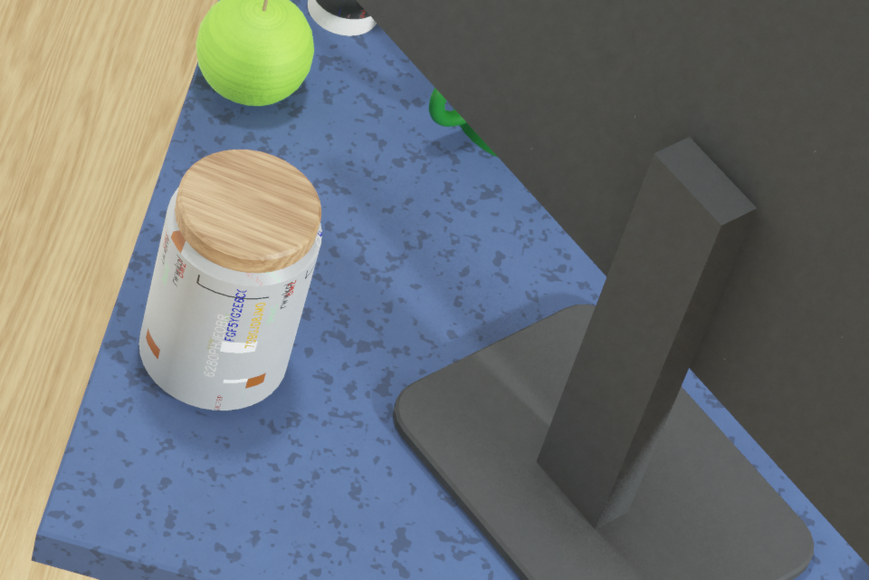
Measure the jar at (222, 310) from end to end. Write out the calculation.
Actual span ≈ 15.5 cm
Endpoints: (199, 407), (262, 152)
Span in the image = √((262 − 199)² + (407 − 152)²) = 263 px
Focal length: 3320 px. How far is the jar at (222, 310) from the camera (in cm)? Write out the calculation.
Distance from the camera = focal length × actual span ÷ span in the image = 3320 × 15.5 ÷ 263 = 195.7 cm
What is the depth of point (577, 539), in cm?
188.7
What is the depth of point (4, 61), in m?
3.110
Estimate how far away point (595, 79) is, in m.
1.777
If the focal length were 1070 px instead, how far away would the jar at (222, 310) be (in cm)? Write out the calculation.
Distance from the camera = focal length × actual span ÷ span in the image = 1070 × 15.5 ÷ 263 = 63.1 cm
